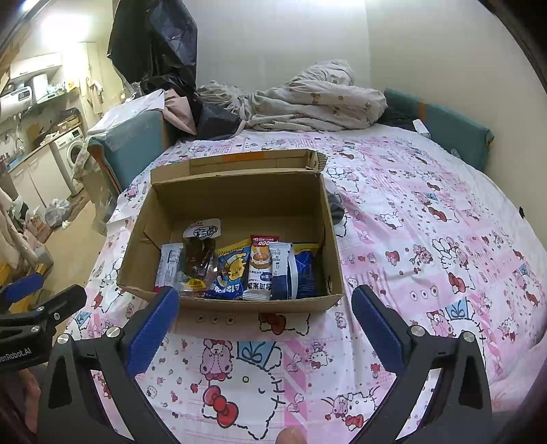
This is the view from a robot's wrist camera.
In this picture, how far from the camera is the white bar at pixel (261, 267)? Answer: 11.1 in
At what distance from the camera does the pink cartoon-print sheet at pixel (427, 239) appear? Answer: 13.0 in
Looking at this photo, what's the depth of the brown pastry pack at pixel (197, 258)? Answer: 12.3 in
Can you tell if the white packet at pixel (168, 264) is more than 7 in away from the camera? Answer: yes
Is the camera more than 25 in away from pixel (315, 239)? Answer: no
8 in: is the open cardboard box at pixel (239, 191) farther than that from the camera? Answer: yes
